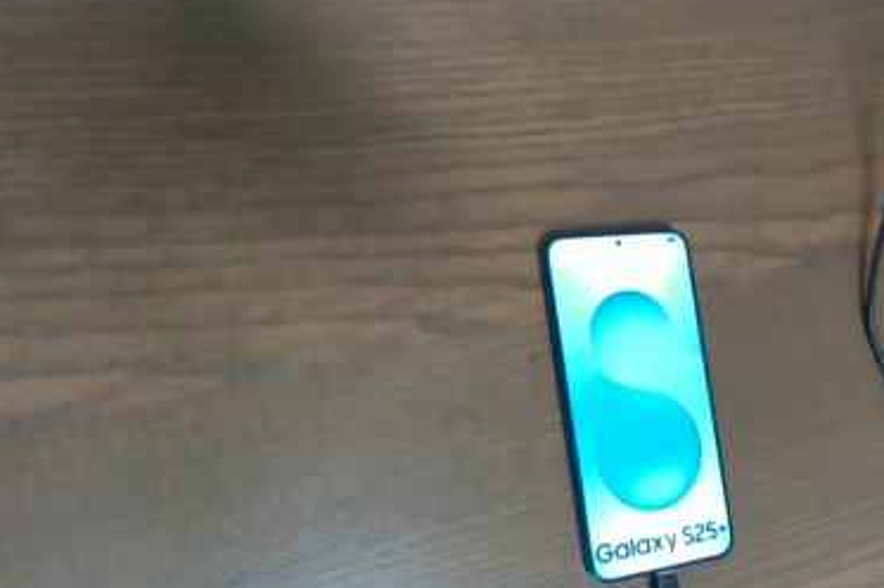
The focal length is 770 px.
Prompt: Would the phone mostly fit inside a crop of the image's right half?
Response: yes

Prompt: Drag the phone horizontally toward the nearest side edge of the frame. Which of its sides is at the back, left or right?
Response: left

